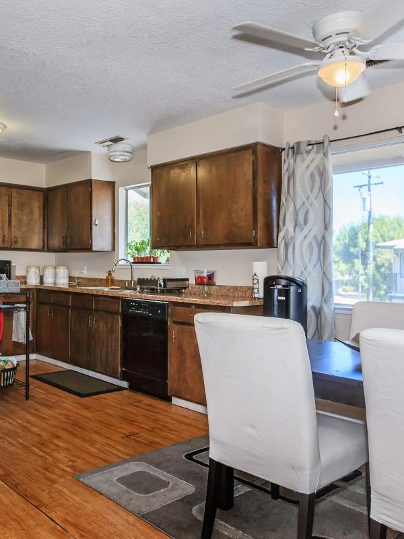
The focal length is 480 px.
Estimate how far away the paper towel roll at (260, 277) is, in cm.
413.7
